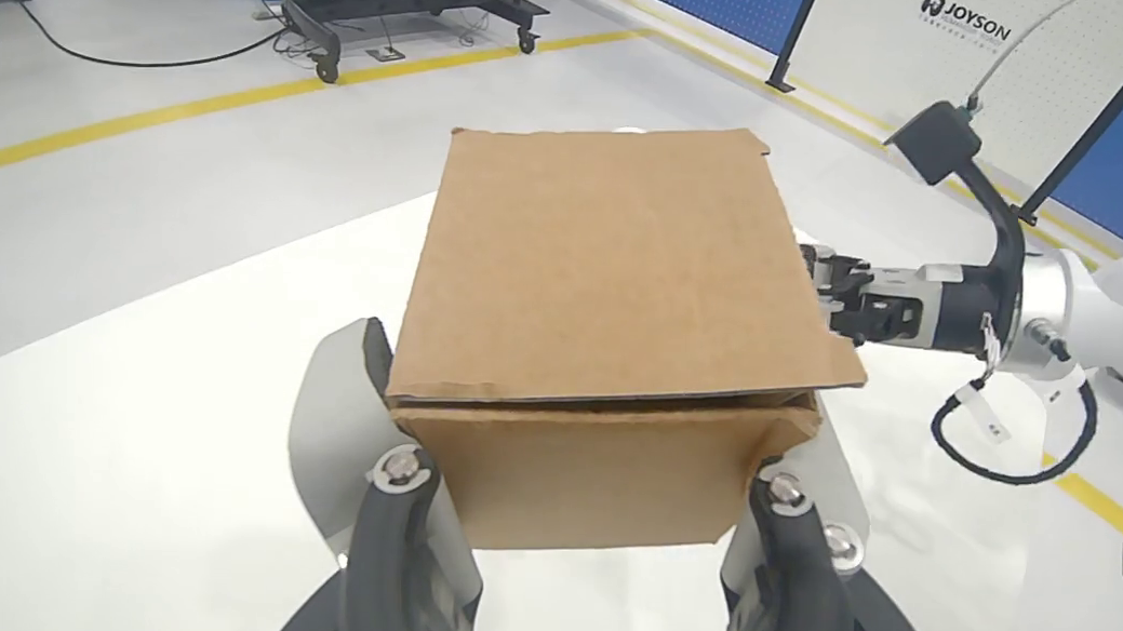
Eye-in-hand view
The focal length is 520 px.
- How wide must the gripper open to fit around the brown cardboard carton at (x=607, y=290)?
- about 8.4 cm
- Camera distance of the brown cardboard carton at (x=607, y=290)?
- about 10.3 cm
